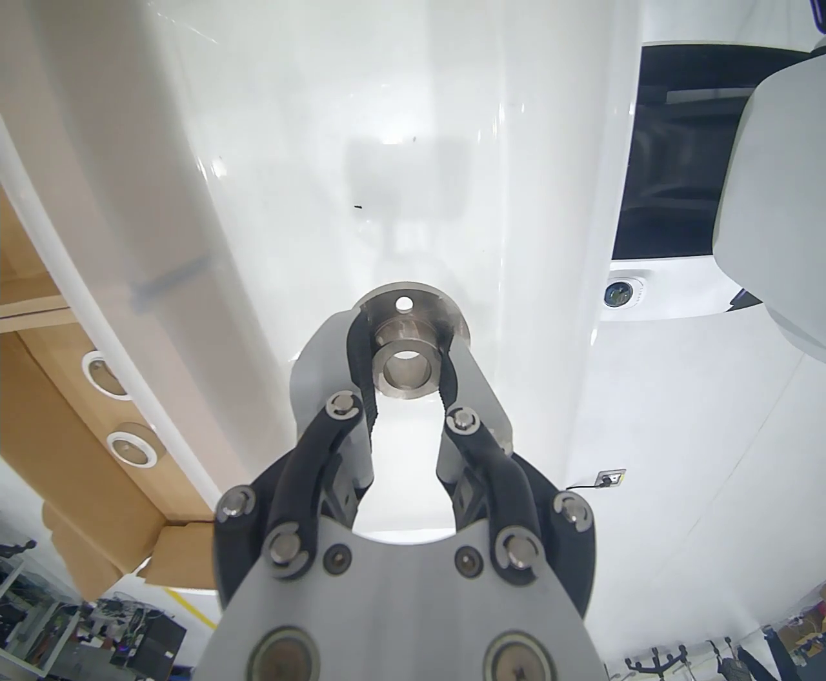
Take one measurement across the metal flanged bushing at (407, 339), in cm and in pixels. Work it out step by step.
Actual span ≈ 3.9 cm
Opposite edges: (376, 347), (467, 326)
Span in pixels = √((467 - 376)² + (347 - 326)²) = 93 px
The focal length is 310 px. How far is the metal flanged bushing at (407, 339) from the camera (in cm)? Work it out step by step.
Depth = focal length · actual span / span in pixels = 310 · 3.9 / 93 = 13.0 cm
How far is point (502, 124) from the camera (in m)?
0.157
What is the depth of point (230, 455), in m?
0.190
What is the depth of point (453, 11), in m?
0.134
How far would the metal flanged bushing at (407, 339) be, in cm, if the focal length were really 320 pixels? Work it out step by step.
Depth = focal length · actual span / span in pixels = 320 · 3.9 / 93 = 13.4 cm
